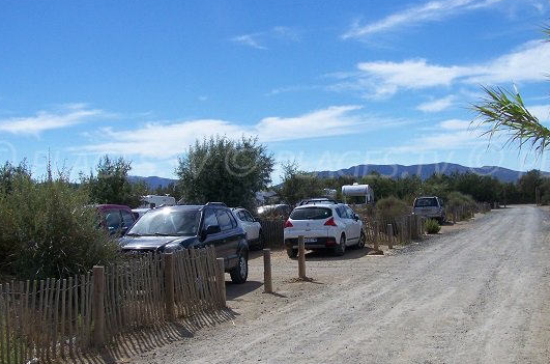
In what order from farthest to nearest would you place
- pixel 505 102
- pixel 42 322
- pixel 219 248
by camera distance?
pixel 219 248 → pixel 42 322 → pixel 505 102

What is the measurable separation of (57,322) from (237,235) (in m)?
6.47

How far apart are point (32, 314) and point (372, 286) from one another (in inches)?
285

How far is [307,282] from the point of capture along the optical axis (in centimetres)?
1376

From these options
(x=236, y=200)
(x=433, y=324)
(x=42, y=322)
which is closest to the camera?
(x=42, y=322)

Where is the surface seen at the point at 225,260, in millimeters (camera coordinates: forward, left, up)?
(12707, 1012, -1602)

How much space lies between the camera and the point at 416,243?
2468 cm

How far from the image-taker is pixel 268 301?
1143 cm

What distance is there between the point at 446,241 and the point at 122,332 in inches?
752

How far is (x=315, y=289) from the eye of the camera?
41.4 feet

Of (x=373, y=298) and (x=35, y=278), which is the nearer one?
(x=35, y=278)

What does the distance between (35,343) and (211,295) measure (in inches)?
147

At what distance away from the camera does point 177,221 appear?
1236cm

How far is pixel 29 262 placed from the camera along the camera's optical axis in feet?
30.6

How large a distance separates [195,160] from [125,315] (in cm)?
1907

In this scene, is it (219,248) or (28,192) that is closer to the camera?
(28,192)

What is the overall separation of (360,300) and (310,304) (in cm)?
90

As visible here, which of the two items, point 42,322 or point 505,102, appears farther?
point 42,322

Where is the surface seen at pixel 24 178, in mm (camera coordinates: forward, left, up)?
(10217, 4107, 51)

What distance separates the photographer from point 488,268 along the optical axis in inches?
591

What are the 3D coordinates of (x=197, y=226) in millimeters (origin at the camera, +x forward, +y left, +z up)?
(12103, 1506, -864)

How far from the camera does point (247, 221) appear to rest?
2312cm

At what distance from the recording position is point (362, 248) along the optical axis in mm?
22529
